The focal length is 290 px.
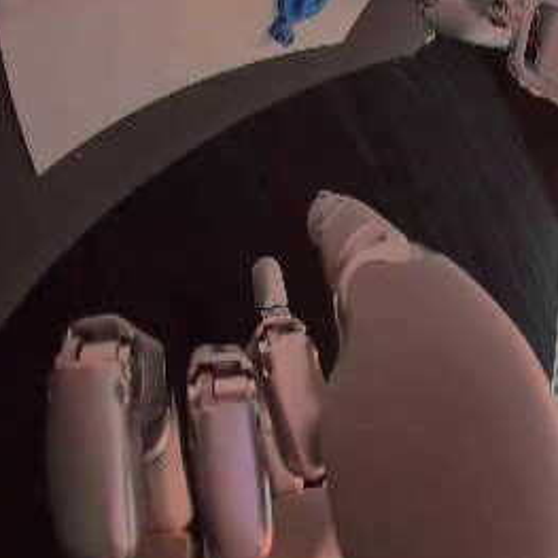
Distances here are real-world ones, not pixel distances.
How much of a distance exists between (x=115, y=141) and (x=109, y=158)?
15 mm

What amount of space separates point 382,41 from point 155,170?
45.0 centimetres

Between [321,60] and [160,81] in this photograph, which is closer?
[160,81]

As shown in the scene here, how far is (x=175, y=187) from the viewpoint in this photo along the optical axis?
13.07 inches

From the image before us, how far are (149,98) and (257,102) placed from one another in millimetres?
199

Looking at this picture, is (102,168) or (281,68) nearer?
(102,168)

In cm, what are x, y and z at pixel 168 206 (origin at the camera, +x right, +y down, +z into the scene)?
(-13.0, -6.8, 32.6)

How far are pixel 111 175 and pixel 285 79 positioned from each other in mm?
254

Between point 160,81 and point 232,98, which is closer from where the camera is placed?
point 160,81

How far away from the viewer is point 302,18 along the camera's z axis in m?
0.236

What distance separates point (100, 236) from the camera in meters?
0.283

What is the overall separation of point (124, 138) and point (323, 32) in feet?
0.826

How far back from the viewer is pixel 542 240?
1493 millimetres

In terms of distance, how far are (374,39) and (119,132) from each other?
1.427 ft

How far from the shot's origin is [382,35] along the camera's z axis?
1.441 feet

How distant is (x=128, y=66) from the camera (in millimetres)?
174

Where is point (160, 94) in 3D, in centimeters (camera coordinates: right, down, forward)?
(-10.5, -12.4, 22.2)

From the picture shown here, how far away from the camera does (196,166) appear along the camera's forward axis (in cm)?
34.7

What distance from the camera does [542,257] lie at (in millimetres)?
1460

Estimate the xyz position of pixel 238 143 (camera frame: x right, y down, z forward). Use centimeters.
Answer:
(-5.9, -14.7, 37.9)

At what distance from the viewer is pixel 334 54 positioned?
0.411 meters
